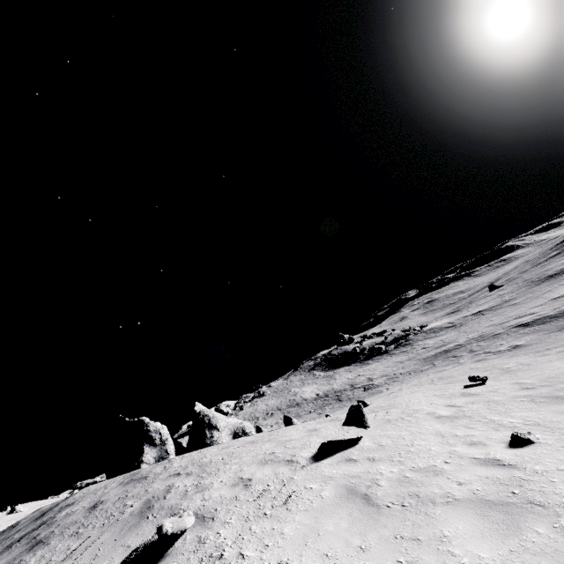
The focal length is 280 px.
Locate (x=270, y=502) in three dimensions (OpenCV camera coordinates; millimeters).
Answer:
(-177, 3544, 4527)

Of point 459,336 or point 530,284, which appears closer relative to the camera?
point 459,336

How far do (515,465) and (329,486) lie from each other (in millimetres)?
2700

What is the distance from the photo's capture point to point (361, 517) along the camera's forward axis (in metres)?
3.64

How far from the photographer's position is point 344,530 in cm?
346

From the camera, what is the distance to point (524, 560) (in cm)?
245

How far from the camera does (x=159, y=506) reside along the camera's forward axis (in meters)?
5.42

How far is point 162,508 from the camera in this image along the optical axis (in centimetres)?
525

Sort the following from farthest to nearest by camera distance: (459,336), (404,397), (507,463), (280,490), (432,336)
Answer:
1. (432,336)
2. (459,336)
3. (404,397)
4. (280,490)
5. (507,463)

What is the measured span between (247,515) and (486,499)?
10.7 ft

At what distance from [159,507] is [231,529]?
2245mm

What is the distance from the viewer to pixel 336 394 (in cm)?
2678

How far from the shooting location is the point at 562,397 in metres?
6.66

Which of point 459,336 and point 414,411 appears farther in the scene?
point 459,336

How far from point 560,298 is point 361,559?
26912 millimetres

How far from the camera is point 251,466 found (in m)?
6.29

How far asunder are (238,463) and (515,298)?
1502 inches

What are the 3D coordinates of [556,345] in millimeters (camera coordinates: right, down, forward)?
(10928, 2544, 11227)

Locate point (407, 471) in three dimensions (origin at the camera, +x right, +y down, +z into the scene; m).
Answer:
(2.02, 3.05, 4.55)

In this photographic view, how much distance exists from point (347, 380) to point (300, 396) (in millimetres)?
5660

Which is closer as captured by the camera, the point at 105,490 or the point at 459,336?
the point at 105,490

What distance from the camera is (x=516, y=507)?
3100 millimetres

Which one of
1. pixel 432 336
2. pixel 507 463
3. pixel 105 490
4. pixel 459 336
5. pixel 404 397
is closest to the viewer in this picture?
pixel 507 463
